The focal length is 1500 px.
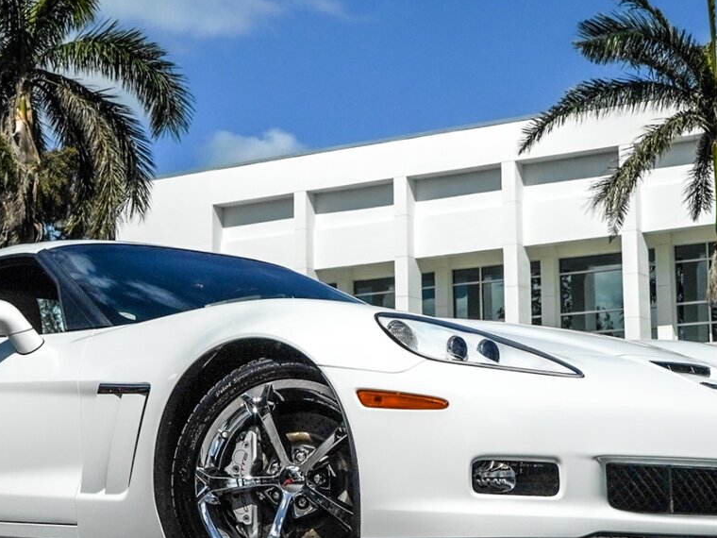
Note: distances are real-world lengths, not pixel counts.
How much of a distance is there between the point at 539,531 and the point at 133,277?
1.93m

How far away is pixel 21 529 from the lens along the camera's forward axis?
498 cm

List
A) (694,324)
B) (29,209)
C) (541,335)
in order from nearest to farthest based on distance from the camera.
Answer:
(541,335)
(29,209)
(694,324)

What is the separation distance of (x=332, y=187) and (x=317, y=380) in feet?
138

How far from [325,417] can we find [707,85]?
74.9ft

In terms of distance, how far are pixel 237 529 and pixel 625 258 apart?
1480 inches

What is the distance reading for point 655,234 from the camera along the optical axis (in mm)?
41904

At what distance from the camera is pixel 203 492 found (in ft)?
14.4

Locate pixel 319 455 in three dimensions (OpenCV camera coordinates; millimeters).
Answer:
(-110, 521, 4193)

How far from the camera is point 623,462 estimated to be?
413 cm

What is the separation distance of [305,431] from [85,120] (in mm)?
20501

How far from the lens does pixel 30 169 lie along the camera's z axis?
23856 millimetres

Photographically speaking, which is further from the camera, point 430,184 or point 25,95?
point 430,184

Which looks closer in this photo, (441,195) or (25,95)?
(25,95)

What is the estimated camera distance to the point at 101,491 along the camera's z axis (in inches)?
186

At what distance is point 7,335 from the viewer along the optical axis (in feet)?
16.9

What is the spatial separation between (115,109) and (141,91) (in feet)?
1.82

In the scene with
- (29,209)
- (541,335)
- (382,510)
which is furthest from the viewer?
(29,209)

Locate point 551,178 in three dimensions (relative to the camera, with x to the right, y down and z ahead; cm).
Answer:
(552, -258, 4325)

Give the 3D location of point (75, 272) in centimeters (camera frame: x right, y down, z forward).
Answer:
(-102, 1, 536)

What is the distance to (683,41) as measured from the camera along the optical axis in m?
25.7

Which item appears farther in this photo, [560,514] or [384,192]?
[384,192]

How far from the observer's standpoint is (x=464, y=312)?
44.9 meters
